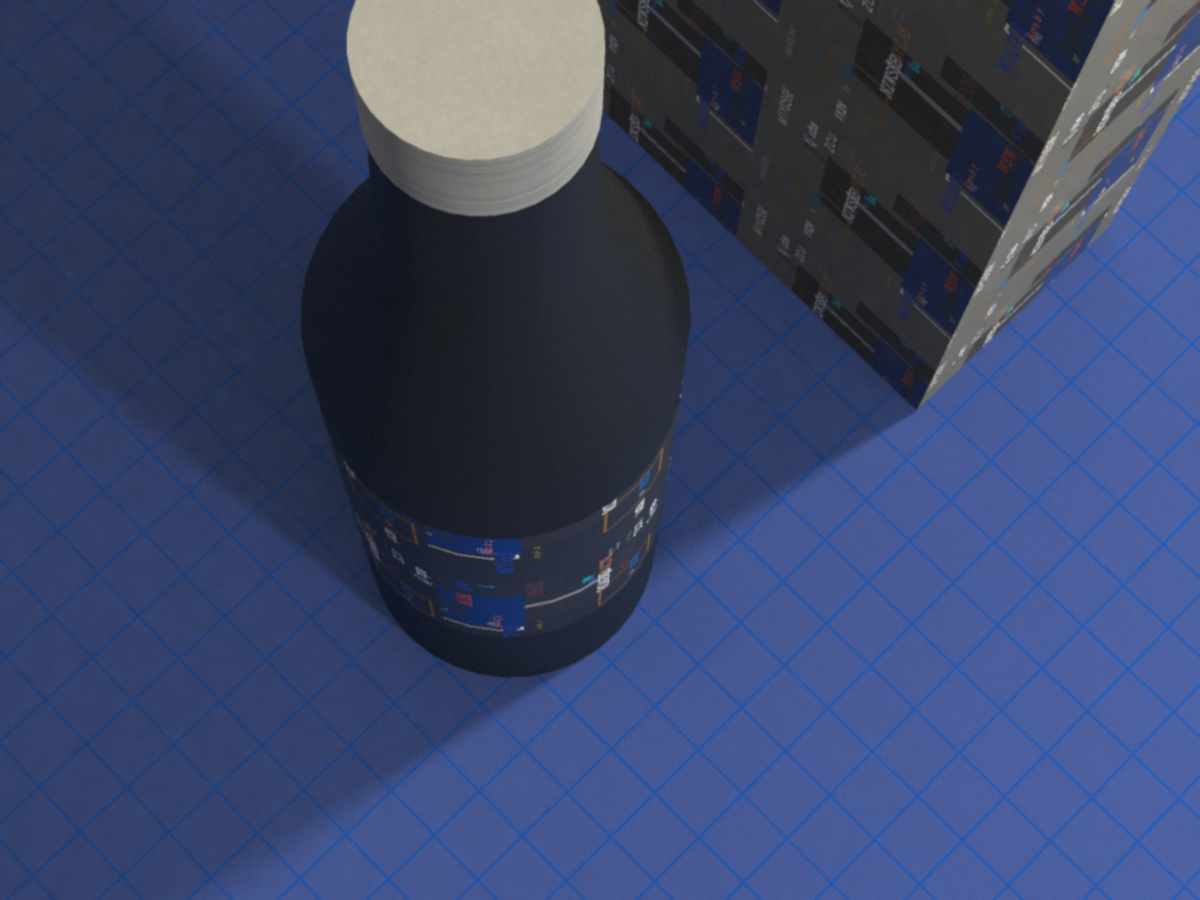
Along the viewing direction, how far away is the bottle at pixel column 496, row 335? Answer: about 32.5 cm
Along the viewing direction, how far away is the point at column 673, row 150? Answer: about 50.8 cm
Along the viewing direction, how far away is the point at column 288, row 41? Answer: about 52.9 cm
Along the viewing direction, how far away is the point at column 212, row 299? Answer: about 51.2 cm
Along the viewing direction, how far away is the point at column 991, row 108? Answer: about 37.9 cm
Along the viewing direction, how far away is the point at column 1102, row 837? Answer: about 48.2 cm
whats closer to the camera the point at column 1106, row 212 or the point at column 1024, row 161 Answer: the point at column 1024, row 161
